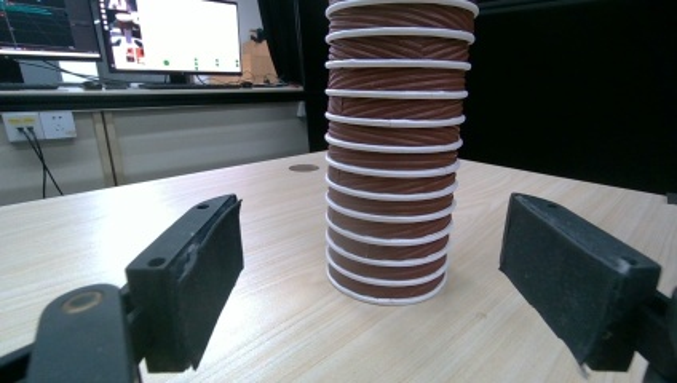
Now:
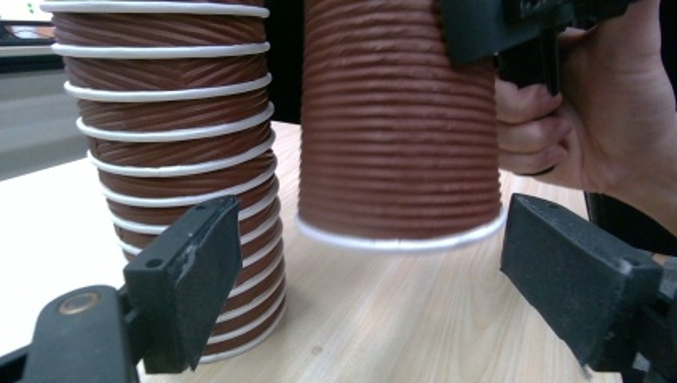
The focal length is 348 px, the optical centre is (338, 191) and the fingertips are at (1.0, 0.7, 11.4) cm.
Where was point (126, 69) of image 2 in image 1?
[384, 43]
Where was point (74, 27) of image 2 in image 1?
[352, 17]
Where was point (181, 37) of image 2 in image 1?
[428, 21]
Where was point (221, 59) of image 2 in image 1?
[448, 40]
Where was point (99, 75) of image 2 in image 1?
[363, 49]
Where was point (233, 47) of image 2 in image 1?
[459, 31]
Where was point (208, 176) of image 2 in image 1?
[422, 132]
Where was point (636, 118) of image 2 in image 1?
out of view
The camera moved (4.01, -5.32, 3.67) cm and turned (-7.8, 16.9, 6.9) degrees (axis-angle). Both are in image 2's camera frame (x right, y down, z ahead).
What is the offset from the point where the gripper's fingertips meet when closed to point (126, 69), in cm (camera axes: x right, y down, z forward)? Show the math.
In image 1: (384, 43)
Lens distortion: small
Corrected for the turn = (384, 43) rotated by (7.8, -16.9, -6.9) degrees = (257, -18)
Shift in x = 257 - 126 = 131 px
Pixels from centre = 257 - 338 = -81 px
Depth = (focal length * move right - pixels from centre * move ahead) / shift = (348 * 4.01 - (-81) * 3.67) / 131 = (1395.48 - (-297.27)) / 131 = 1692.75 / 131 = 12.9 cm
Right of the camera = (x - centre x) * depth / focal length = (126 - 338) * 12.9 / 348 = -7.9 cm
Down from the camera = (y - centre y) * depth / focal length = (69 - 191) * 12.9 / 348 = -4.5 cm
Offset = (right, down, depth) - fingertips = (-7.9, -4.5, 12.9) - (1.0, 0.7, 11.4) = (-8.9, -5.2, 1.5) cm
Would the fingertips close on that exact spot? no
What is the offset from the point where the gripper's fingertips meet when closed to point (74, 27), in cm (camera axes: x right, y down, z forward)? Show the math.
In image 1: (352, 17)
Lens distortion: small
Corrected for the turn = (352, 17) rotated by (7.8, -16.9, -6.9) degrees = (217, -51)
Shift in x = 217 - 74 = 143 px
Pixels from centre = 217 - 338 = -121 px
Depth = (focal length * move right - pixels from centre * move ahead) / shift = (348 * 4.01 - (-121) * 3.67) / 143 = (1395.48 - (-444.07)) / 143 = 1839.55 / 143 = 12.9 cm
Right of the camera ≈ -9.9 cm
Down from the camera ≈ -6.2 cm
Offset = (right, down, depth) - fingertips = (-9.9, -6.2, 12.9) - (1.0, 0.7, 11.4) = (-10.9, -6.9, 1.5) cm
Would the fingertips close on that exact spot? no
